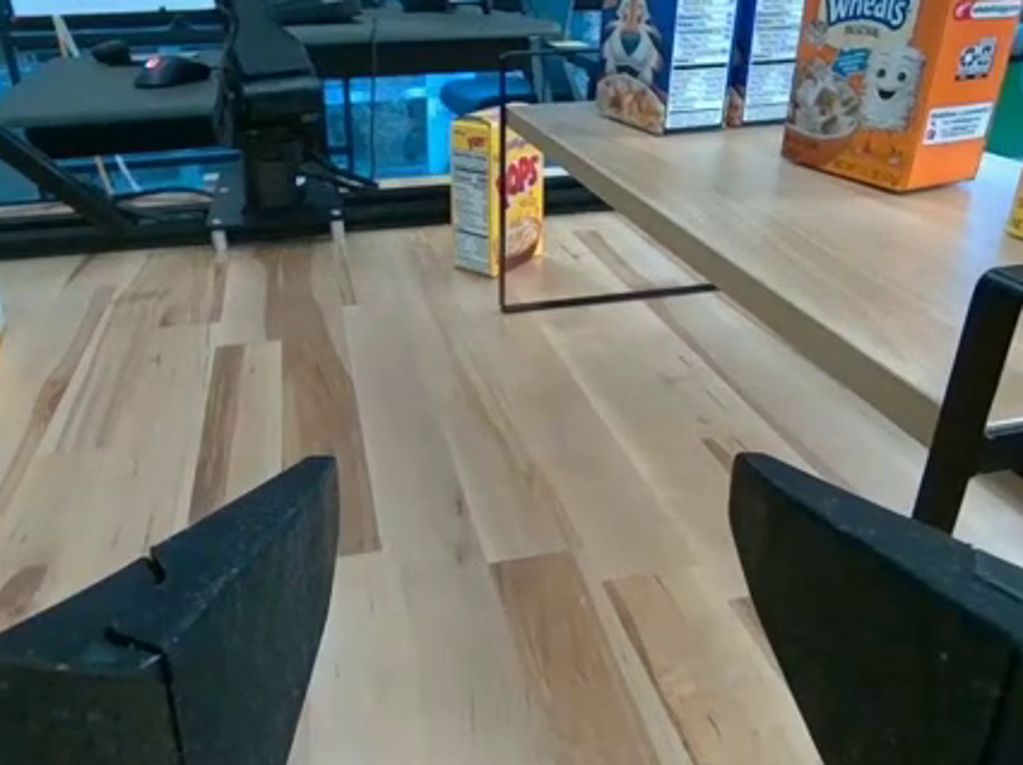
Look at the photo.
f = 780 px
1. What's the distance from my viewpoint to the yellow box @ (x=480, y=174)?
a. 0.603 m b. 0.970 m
a
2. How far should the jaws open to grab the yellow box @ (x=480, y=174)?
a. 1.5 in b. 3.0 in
b
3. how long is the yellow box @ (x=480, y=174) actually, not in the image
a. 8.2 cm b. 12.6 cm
b
